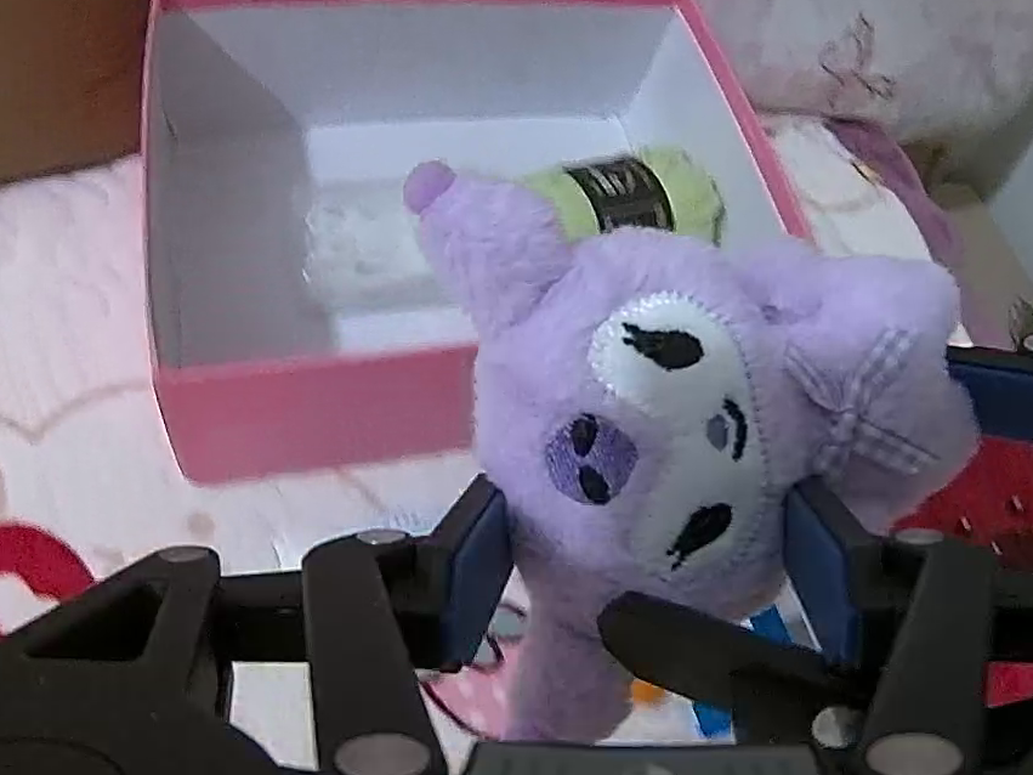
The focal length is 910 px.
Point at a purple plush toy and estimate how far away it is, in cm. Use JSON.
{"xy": [657, 382], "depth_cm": 13.9}
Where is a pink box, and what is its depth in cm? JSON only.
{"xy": [293, 102], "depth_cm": 45.8}
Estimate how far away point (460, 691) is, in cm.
35.4
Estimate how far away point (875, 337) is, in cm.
15.3
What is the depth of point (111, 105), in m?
0.390
